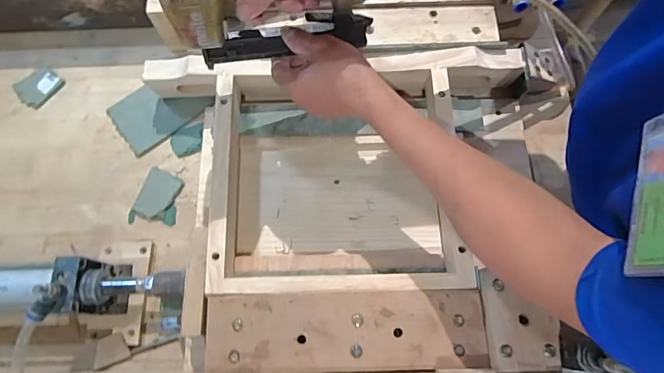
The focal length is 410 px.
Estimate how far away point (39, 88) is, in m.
0.61
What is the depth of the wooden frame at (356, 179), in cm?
51.1
